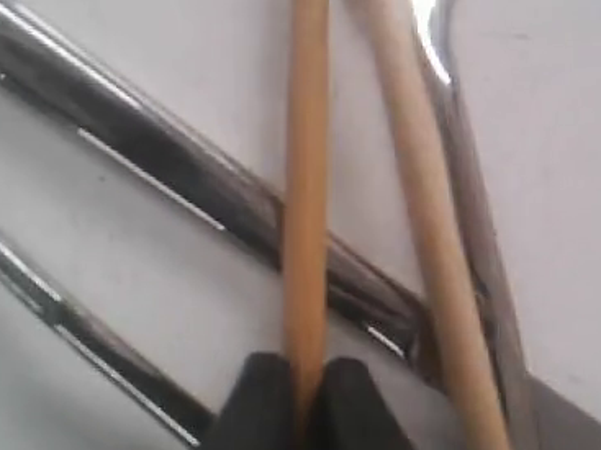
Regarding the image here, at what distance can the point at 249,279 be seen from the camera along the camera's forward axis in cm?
13.4

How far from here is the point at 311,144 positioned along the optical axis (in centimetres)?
12.9

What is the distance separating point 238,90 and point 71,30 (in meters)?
0.027

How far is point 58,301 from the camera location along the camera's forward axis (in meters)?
0.129

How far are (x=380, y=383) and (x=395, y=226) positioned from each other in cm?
2.7

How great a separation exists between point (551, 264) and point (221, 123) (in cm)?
6.3

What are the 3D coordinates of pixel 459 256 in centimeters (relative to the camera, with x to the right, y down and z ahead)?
(2.6, 0.5, 13.2)

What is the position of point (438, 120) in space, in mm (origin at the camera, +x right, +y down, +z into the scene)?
(23, -17, 135)

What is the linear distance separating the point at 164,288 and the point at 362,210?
3.5cm

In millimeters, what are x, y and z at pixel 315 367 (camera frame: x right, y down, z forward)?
(2, 22, 124)

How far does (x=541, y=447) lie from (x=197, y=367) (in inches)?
2.48

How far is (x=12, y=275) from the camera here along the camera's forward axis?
12.7cm

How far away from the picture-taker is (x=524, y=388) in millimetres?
142

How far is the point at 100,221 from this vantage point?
12.9 centimetres

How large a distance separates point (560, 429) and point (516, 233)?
0.036 meters

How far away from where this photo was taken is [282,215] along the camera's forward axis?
0.434 ft

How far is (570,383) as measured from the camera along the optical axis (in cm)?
14.6

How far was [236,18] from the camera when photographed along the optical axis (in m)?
0.130
